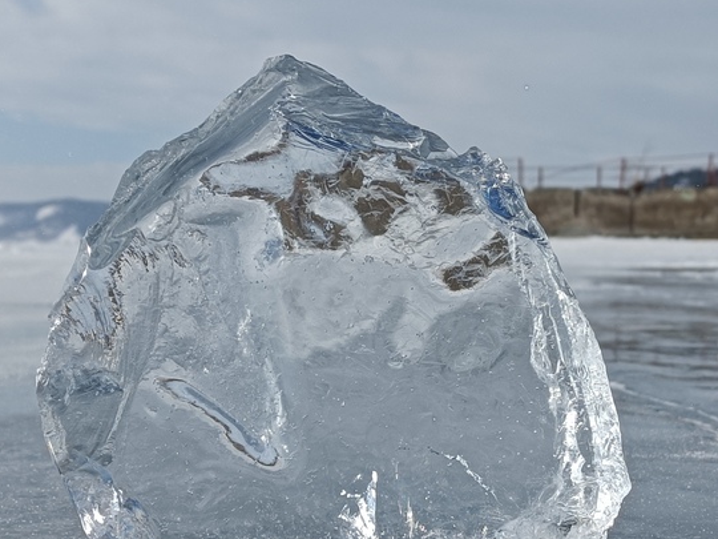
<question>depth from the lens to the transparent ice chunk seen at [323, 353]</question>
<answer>From where the picture was taken, the transparent ice chunk seen at [323, 353] is about 70.4 cm away.</answer>
